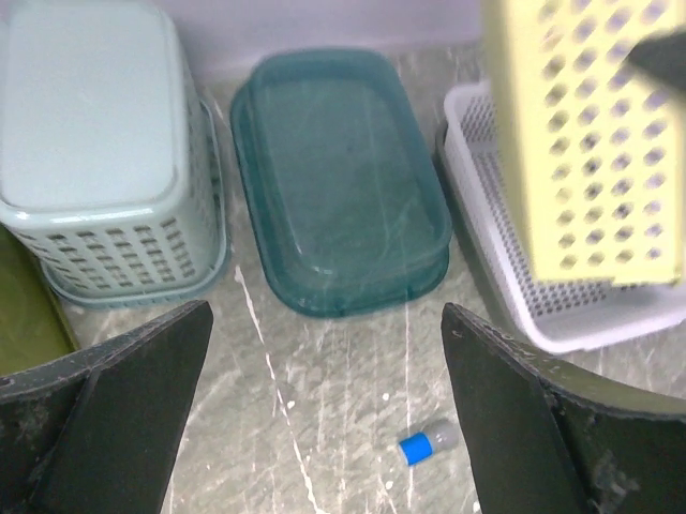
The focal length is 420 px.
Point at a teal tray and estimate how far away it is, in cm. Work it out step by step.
Location: (351, 218)
Edge pixels: (307, 52), (374, 310)
Size in pixels = sqrt((374 - 307)**2 + (310 - 52)**2) = 267 px
Real size ~ 34.6 cm
Distance = focal length * real size / size in pixels = 420 * 34.6 / 267 = 54.4 cm
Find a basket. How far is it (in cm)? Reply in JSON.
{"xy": [592, 138], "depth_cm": 24.2}
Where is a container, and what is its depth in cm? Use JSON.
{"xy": [110, 195], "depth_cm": 33.7}
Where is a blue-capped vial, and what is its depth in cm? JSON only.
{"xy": [440, 436], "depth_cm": 46.9}
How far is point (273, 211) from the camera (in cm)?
54.5
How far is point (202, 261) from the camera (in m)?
0.470
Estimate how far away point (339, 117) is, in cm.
61.5
